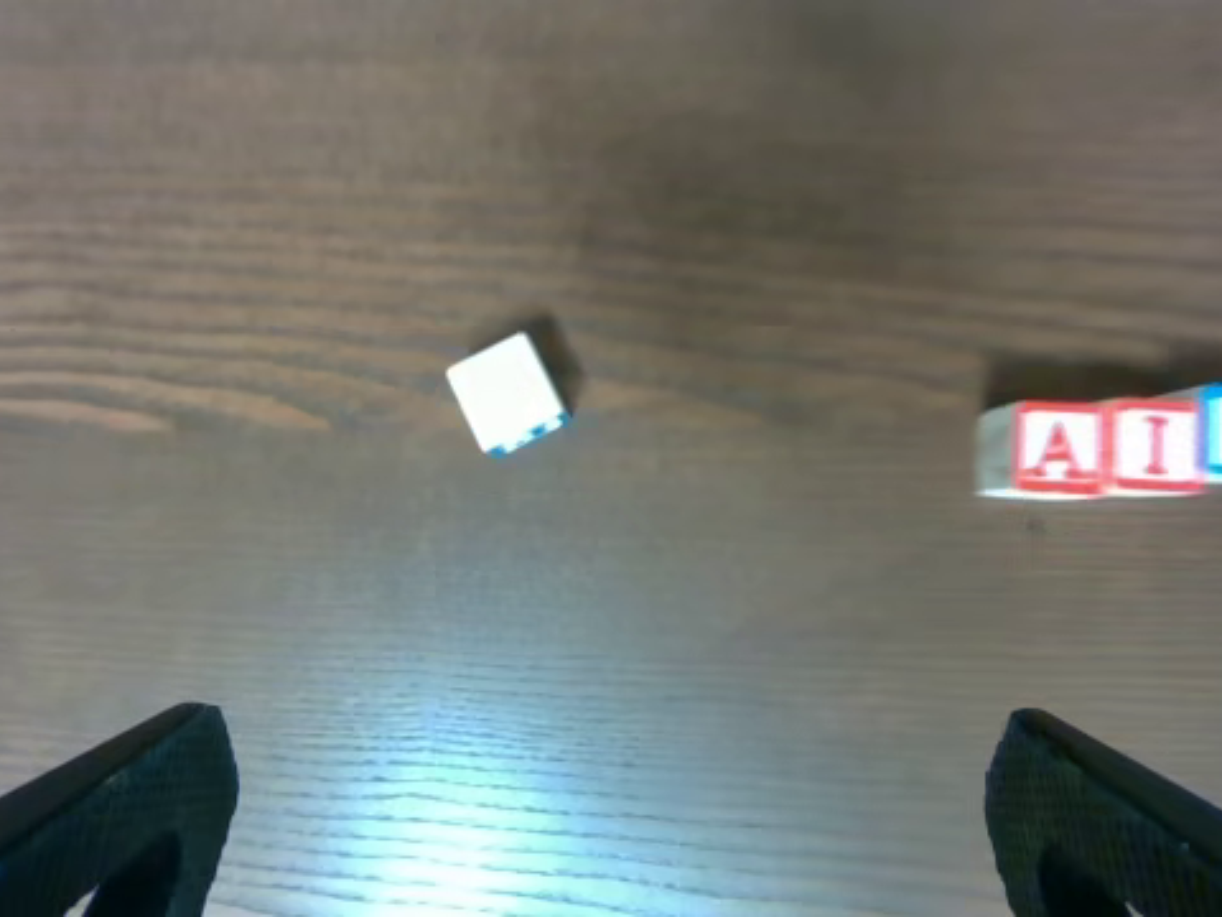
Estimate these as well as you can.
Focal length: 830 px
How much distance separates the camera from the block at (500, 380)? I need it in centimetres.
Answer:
27.4 centimetres
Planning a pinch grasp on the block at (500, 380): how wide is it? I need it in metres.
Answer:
0.031 metres
